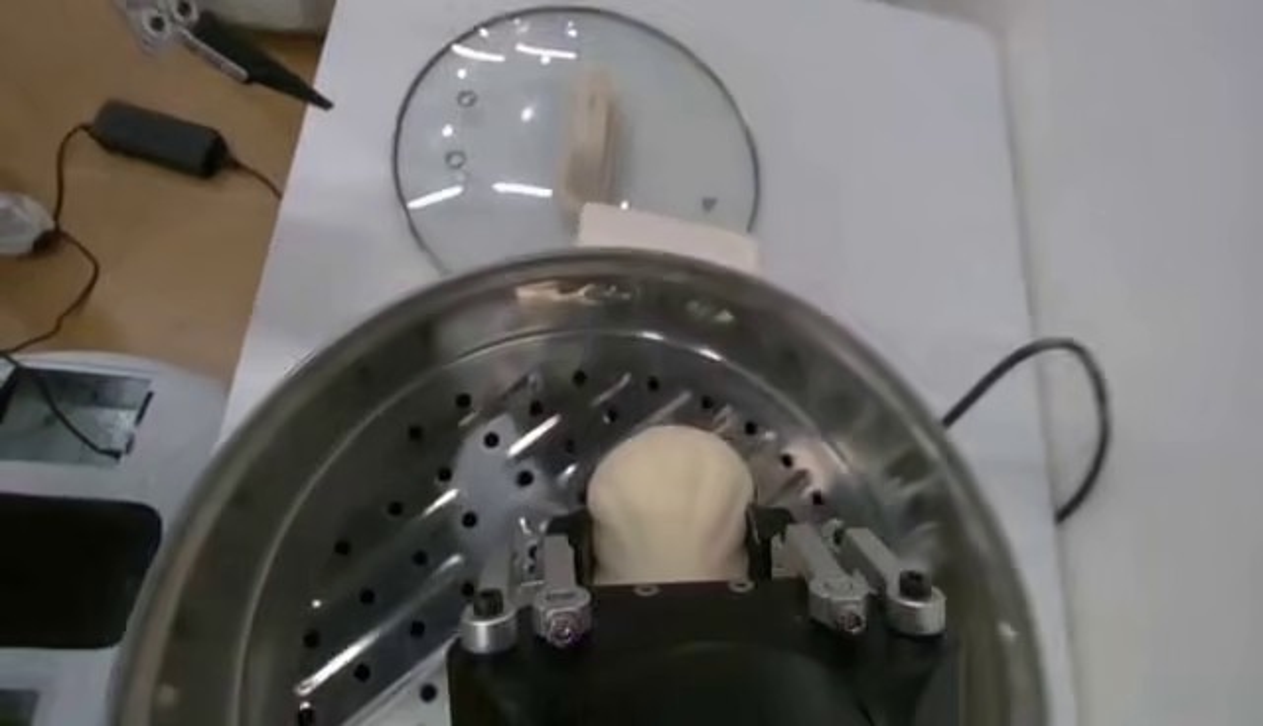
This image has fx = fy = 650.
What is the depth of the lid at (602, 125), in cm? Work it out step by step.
True span ≈ 26.7 cm
Endpoints: (394, 154), (734, 107)
Span in the image = √((734 − 394)² + (154 − 107)²) = 343 px
Distance = focal length × true span / span in the image = 650 × 26.7 / 343 = 50.6 cm
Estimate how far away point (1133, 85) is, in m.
0.458
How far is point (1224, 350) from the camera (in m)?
0.371
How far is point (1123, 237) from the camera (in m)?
0.448
